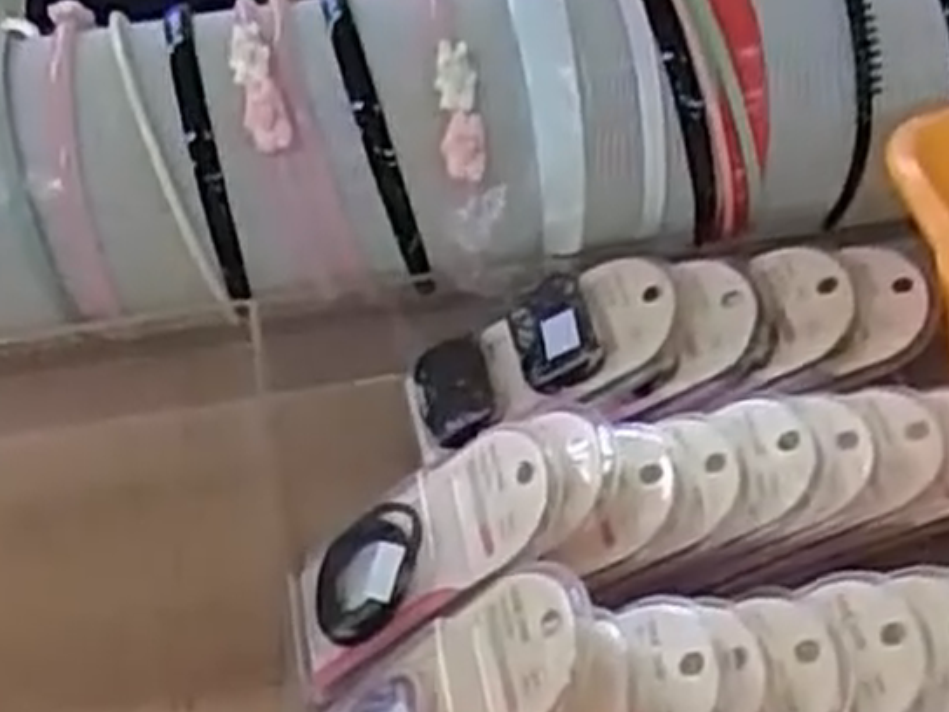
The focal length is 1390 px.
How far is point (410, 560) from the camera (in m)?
0.566
